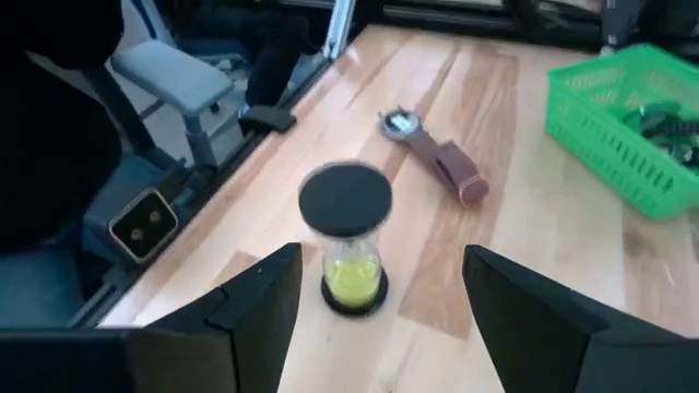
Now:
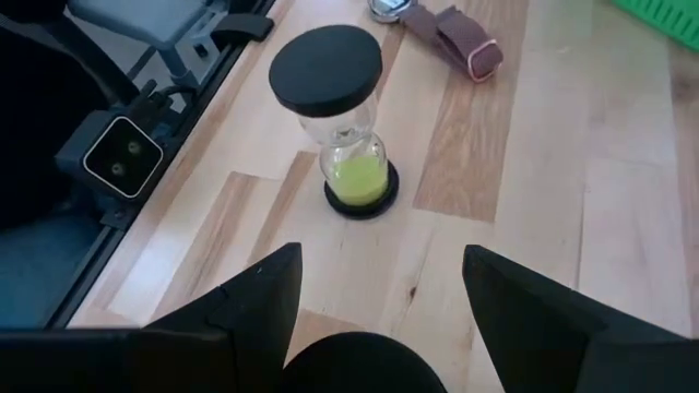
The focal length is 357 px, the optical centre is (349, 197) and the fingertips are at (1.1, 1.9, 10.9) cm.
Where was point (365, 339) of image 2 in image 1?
out of view
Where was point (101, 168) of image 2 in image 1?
[122, 232]
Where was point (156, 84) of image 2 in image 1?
[186, 161]
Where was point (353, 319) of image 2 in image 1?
out of view
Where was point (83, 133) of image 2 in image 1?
[115, 199]
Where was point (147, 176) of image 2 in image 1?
[159, 242]
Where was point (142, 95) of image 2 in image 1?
[172, 169]
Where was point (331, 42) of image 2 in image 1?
[353, 179]
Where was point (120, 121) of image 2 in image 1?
[151, 195]
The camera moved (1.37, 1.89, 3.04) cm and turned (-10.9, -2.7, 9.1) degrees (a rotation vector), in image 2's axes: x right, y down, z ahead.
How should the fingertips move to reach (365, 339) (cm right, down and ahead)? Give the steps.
In image 1: out of view, so can't triangulate
Depth ≈ 8.7 cm
Right of the camera = (x - centre x) * depth / focal length = (365 - 349) * 8.7 / 357 = 0.4 cm
Down from the camera = (y - centre y) * depth / focal length = (339 - 197) * 8.7 / 357 = 3.5 cm
Offset = (right, down, depth) - fingertips = (0.4, 3.5, 8.7) - (1.1, 1.9, 10.9) = (-0.7, 1.6, -2.2) cm
Between the fingers? maybe
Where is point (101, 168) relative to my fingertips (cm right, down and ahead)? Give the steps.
In image 1: (122, 232)
Lens distortion: small
With the camera's turn undone = (122, 232) rotated by (10.9, 2.7, -9.1) degrees = (150, 197)
Disparity in x = 150 - 101 = 49 px
Pixels from centre = 150 - 349 = -199 px
Depth = (focal length * move right - pixels from centre * move ahead) / disparity = (357 * 1.37 - (-199) * 3.04) / 49 = (489.09 - (-604.96)) / 49 = 1094.05 / 49 = 22.3 cm
Right of the camera ≈ -15.8 cm
Down from the camera ≈ -1.8 cm
Offset = (right, down, depth) - fingertips = (-15.8, -1.8, 22.3) - (1.1, 1.9, 10.9) = (-16.9, -3.7, 11.4) cm
Between the fingers? no
